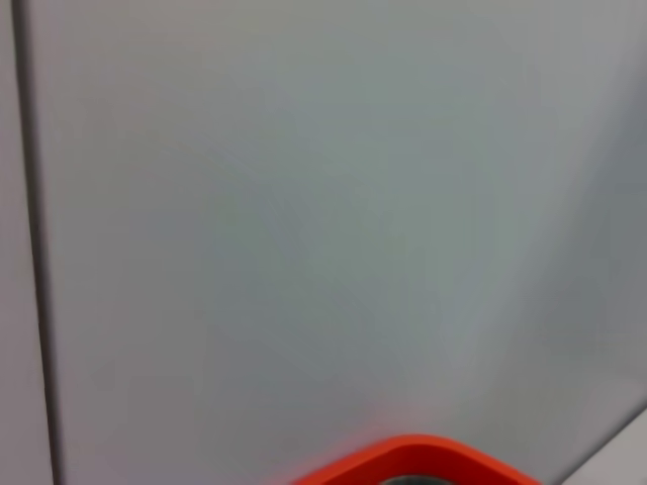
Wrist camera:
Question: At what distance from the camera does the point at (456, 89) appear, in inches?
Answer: 13.4 inches.

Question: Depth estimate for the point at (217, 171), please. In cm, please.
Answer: 25.5 centimetres.

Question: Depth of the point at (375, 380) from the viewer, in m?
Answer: 0.370 metres.

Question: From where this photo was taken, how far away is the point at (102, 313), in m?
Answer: 0.240 metres.

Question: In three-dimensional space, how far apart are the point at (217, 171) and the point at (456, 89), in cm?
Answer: 15.6 centimetres.

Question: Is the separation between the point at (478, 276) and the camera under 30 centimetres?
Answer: No.

